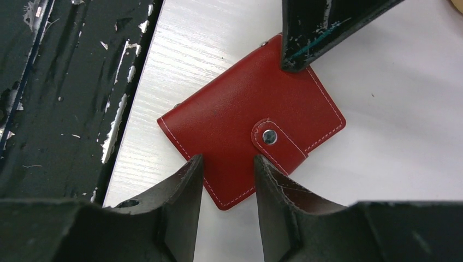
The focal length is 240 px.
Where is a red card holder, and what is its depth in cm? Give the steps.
Pixel: (259, 98)
Edge pixels: (220, 75), (289, 173)
Apparent size = √((289 − 220)² + (173 − 75)²) = 120 px
Real size ≈ 7.7 cm
Depth = focal length × real size ÷ apparent size = 240 × 7.7 ÷ 120 = 15.4 cm
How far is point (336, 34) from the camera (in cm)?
12.2
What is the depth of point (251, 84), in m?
0.150
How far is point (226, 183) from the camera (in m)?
0.149
